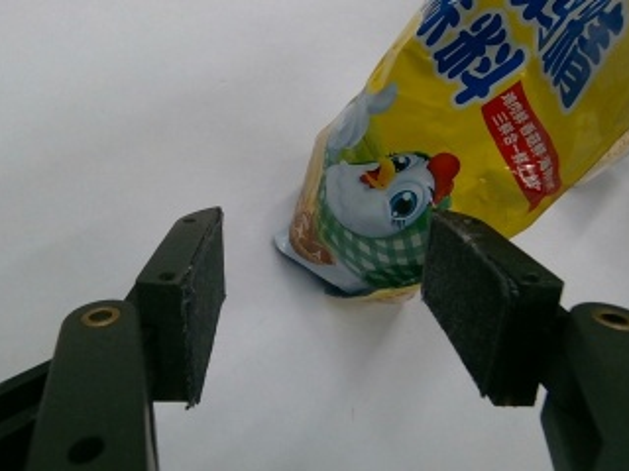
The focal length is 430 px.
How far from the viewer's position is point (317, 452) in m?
0.169

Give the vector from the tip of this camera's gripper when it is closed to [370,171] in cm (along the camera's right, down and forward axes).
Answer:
(1.8, -2.4, 3.8)

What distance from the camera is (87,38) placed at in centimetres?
23.4

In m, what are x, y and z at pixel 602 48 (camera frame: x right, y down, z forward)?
(0.066, -0.043, 0.102)

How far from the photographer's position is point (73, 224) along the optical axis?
17.9 centimetres

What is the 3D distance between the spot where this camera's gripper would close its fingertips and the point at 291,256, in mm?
86

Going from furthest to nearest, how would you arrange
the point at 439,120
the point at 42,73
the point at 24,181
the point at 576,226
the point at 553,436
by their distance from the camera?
the point at 576,226 → the point at 42,73 → the point at 24,181 → the point at 439,120 → the point at 553,436

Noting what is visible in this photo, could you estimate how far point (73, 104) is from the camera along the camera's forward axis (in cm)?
20.9

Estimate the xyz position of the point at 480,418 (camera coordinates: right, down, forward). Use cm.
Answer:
(7.6, 8.5, 20.2)

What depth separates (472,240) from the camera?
89 millimetres

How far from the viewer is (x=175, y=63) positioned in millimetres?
247

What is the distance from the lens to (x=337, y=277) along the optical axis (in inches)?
7.05

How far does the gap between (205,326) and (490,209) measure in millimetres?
76

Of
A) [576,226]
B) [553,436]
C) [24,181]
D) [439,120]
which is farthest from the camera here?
[576,226]

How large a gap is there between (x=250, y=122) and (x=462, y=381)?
176 millimetres

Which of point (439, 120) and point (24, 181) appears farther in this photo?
point (24, 181)

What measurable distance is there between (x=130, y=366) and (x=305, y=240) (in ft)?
0.410

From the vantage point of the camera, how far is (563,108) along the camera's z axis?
11.0 cm

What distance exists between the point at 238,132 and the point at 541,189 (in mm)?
167

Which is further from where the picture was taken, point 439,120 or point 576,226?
point 576,226

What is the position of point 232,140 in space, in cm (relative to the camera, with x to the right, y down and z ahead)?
(-4.5, -5.3, 23.3)

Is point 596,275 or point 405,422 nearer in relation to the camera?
point 405,422

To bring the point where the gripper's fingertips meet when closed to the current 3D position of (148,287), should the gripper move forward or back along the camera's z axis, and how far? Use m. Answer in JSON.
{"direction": "back", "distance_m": 0.040}

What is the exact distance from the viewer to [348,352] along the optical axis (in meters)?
0.195

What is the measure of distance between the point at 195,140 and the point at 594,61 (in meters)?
0.177

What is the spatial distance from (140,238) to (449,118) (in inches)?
5.35

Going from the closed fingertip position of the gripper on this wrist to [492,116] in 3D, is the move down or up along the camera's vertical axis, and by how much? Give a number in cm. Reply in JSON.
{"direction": "up", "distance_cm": 3.7}
